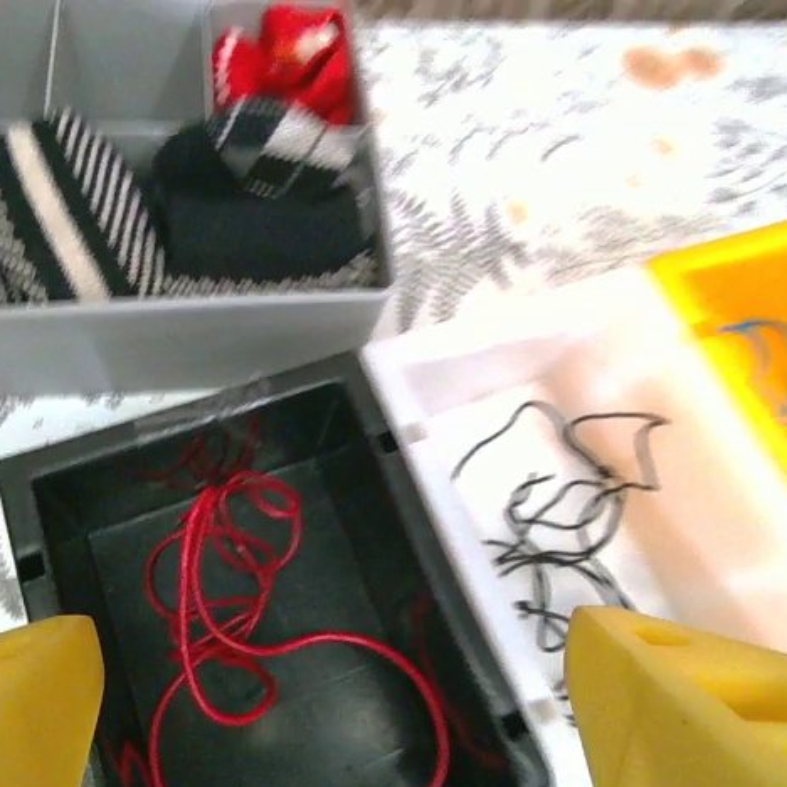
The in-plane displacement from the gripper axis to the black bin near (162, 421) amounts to 2.0 in left and 0.9 in down.
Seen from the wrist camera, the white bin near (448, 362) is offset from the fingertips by 1.7 in right.
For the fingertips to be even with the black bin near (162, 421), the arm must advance 4.4 in.
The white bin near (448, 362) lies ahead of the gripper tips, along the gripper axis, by 5.9 in.
